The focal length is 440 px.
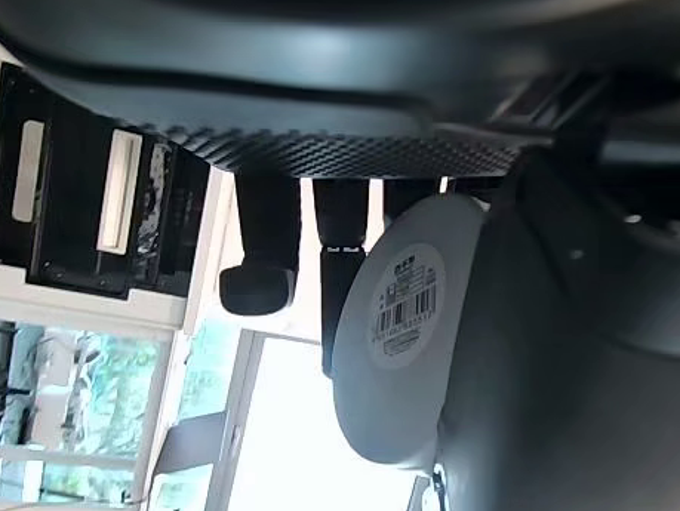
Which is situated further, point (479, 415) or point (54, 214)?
point (54, 214)

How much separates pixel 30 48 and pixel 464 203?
3.05 inches

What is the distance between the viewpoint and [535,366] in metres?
0.048

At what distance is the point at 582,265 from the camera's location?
44mm

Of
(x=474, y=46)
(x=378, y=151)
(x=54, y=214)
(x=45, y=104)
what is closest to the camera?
(x=474, y=46)

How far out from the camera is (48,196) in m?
1.183

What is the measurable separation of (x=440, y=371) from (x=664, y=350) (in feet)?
0.146

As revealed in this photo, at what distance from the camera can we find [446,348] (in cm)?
8.3

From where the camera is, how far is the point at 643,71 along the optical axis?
45 millimetres

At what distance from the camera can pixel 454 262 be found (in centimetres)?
9.2

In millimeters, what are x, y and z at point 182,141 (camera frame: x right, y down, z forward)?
(-26, -19, 78)

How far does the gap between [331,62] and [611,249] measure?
0.033 m

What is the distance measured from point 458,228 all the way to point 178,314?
1.600 metres

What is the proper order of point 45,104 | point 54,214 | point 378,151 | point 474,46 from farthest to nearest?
point 45,104
point 54,214
point 378,151
point 474,46

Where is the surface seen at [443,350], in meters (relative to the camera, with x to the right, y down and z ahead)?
(0.020, 0.018, 0.083)

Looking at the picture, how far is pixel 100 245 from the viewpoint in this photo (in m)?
1.201

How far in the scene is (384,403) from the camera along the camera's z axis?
0.092m

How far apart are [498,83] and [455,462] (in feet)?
0.166

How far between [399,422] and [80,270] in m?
1.311

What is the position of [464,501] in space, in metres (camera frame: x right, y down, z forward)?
(0.018, 0.035, 0.059)

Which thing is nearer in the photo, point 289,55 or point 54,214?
point 289,55

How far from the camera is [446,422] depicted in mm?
68

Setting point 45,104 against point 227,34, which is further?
point 45,104
